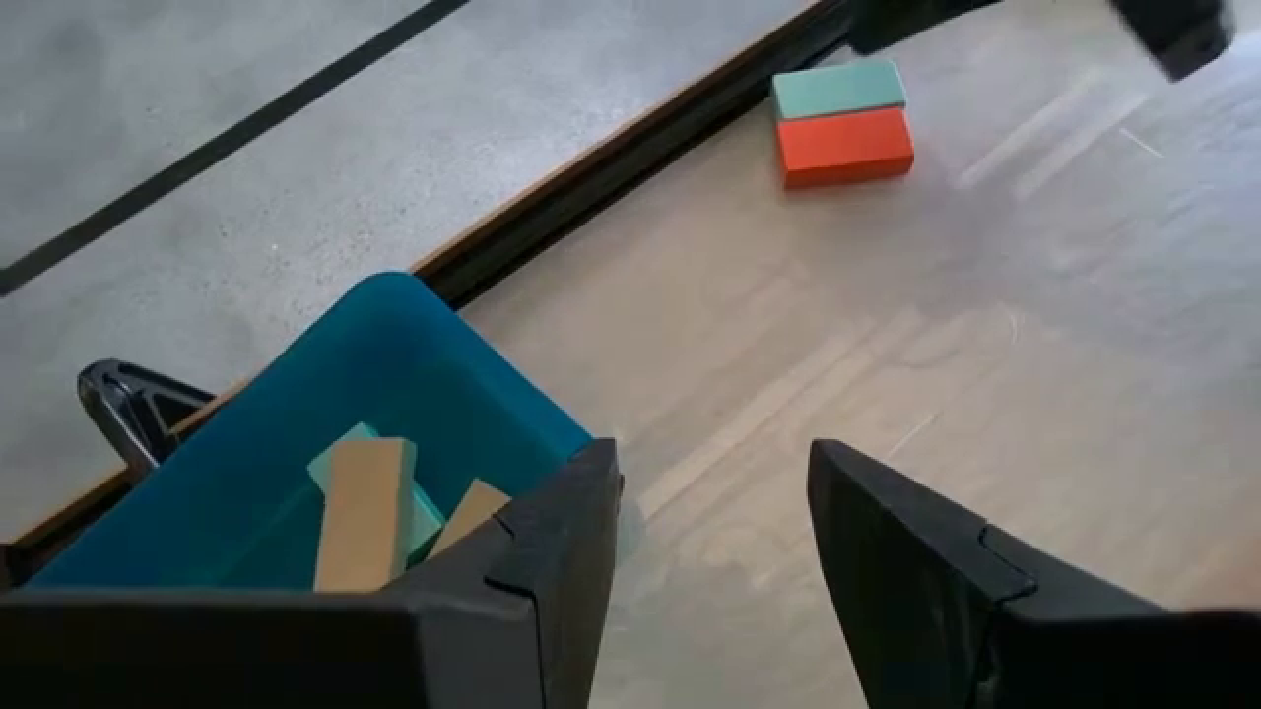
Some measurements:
Grasp planning: width of the red block at (x=852, y=146)? Answer in cm. Just the number. -> 3.2
Tell me how long the pale green block at (x=852, y=87) is, end to end. Answer in cm. Just the number. -> 6.1
I'd like the real length of the red block at (x=852, y=146), please. Answer in cm. Just the number. -> 6.2
What's the distance from my viewpoint to the pale green block at (x=852, y=87)? Answer in cm. Just the number. -> 31.1
From where this photo was taken, how far away is the red block at (x=852, y=146)? Answer in cm. Just the number. -> 29.9
